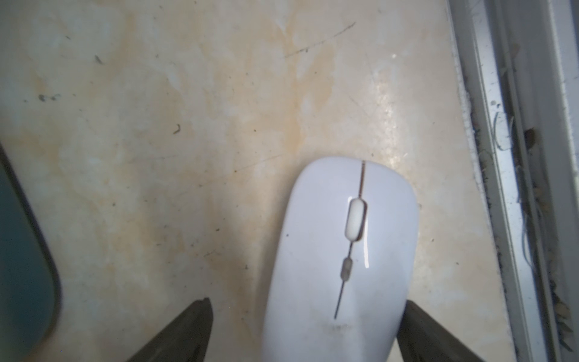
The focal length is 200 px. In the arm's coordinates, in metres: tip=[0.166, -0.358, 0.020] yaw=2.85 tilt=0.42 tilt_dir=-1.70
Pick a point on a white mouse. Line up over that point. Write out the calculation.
White mouse: at (350, 191)
Going straight down, the gripper lands at: (295, 304)
Error right in the image: about 0.021 m
Error up in the image: about 0.050 m
Image right, in the arm's axes = (cos(yaw), sin(yaw)) = (cos(2.85), sin(2.85)) = (-0.958, 0.287)
Image up, in the arm's axes = (-sin(yaw), cos(yaw)) = (-0.287, -0.958)
Move = error right * image right + error up * image up = 0.021 * (-0.958, 0.287) + 0.050 * (-0.287, -0.958) = (-0.034, -0.042) m
Target = tip + move = (0.166, -0.358) + (-0.034, -0.042) = (0.132, -0.400) m
Distance to move = sqrt((-0.034)^2 + (-0.042)^2) = 0.054 m
Lined up to begin with (within 0.02 m)? 0.054 >= 0.02, so no
